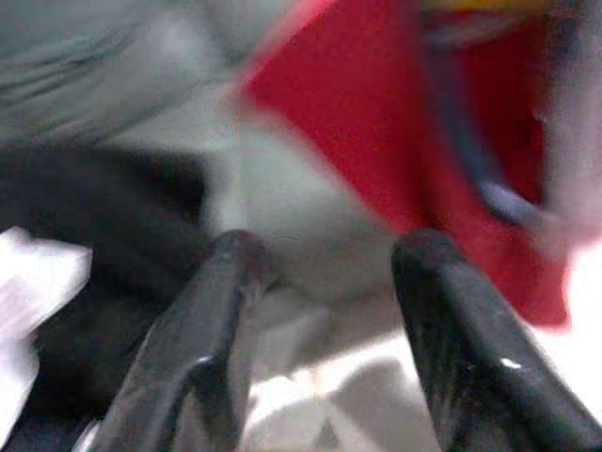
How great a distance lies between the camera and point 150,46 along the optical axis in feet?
2.632

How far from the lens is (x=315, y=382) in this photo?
2.512ft

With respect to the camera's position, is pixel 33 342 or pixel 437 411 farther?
pixel 33 342

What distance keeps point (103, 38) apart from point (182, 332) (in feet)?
3.052

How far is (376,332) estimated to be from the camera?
77.8 cm

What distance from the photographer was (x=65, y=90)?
833mm

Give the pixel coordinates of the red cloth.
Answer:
[377, 121]

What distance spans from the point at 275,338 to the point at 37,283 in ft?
2.246

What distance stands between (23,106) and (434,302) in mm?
1040

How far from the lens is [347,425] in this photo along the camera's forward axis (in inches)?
27.42

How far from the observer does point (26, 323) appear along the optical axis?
21.0 cm

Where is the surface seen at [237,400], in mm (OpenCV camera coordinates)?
(-11, 30, 64)

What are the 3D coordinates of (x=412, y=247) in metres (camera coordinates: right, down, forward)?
(0.024, 0.005, 0.084)

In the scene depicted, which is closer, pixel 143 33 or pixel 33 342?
pixel 33 342

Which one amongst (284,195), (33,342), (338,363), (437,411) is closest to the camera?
(437,411)

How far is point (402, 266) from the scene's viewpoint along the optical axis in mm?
87

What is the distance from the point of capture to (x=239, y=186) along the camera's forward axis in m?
0.513

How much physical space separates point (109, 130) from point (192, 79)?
22.8cm
